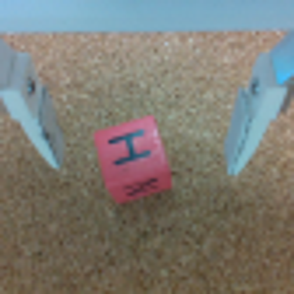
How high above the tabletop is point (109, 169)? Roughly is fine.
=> 5 cm
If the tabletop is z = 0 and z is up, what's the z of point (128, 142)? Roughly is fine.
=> 5 cm
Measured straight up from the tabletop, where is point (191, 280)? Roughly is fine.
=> 0 cm
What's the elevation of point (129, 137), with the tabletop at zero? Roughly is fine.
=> 5 cm
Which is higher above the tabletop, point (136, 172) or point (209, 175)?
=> point (136, 172)
